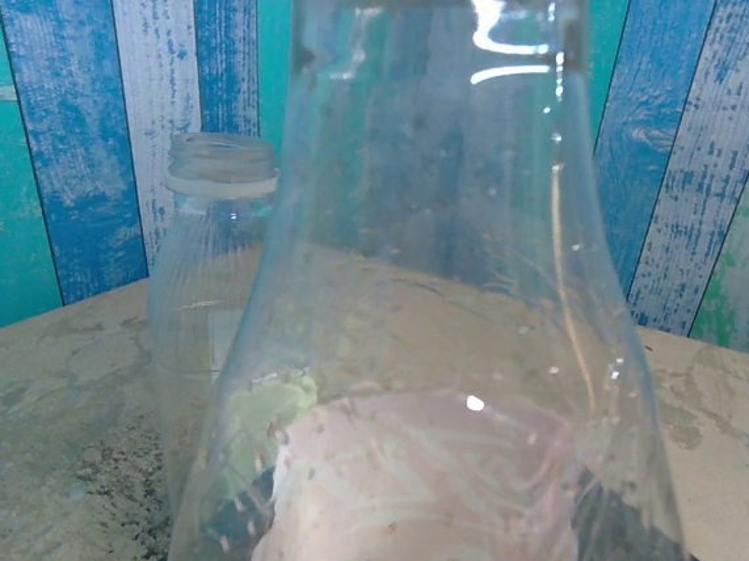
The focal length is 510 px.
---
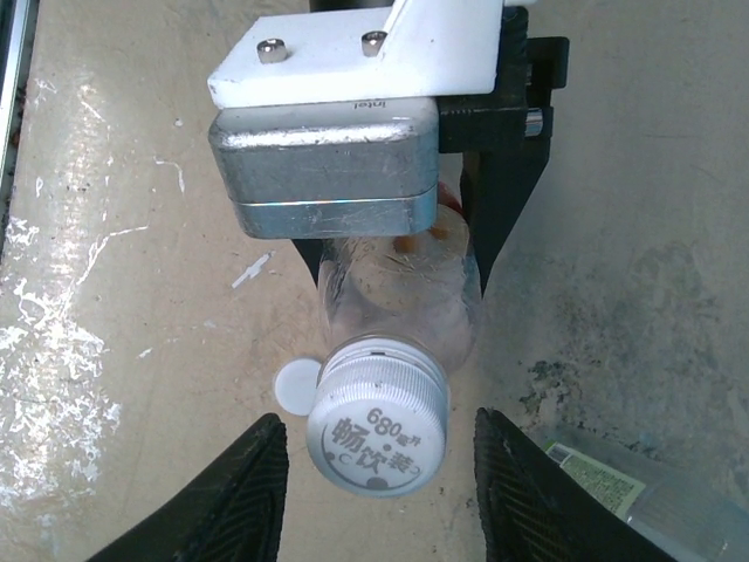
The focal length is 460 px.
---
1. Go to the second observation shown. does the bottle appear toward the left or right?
right
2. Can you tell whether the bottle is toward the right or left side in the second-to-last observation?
left
